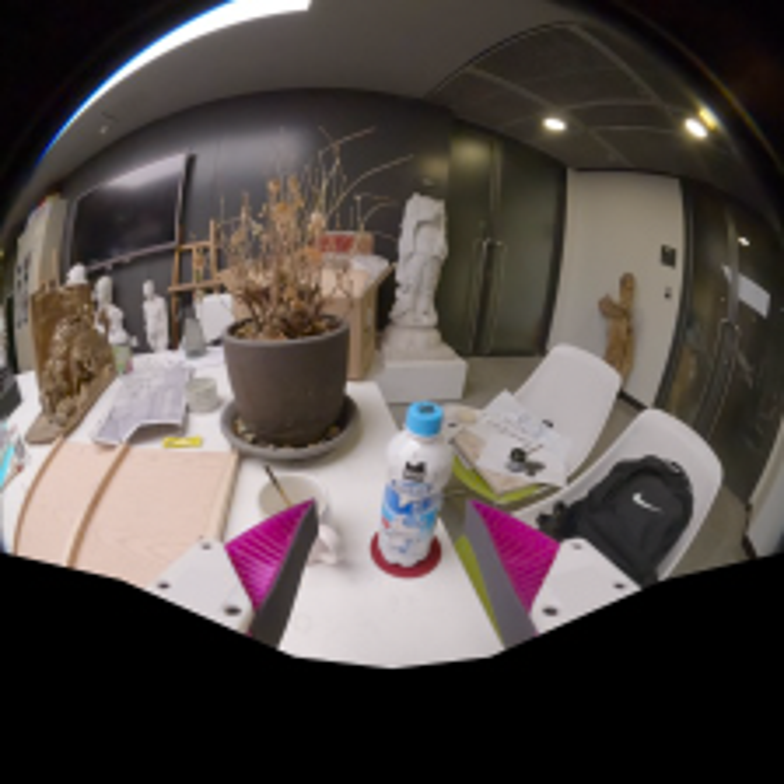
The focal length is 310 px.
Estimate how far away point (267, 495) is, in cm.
33.3
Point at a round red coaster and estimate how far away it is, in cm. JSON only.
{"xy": [435, 558], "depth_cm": 33.7}
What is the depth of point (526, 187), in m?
2.66
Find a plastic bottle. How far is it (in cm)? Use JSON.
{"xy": [418, 460], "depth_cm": 25.2}
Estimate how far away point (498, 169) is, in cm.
247.0
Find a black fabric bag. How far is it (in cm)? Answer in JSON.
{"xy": [635, 516], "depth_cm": 48.4}
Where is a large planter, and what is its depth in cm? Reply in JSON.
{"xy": [288, 393], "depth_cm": 44.7}
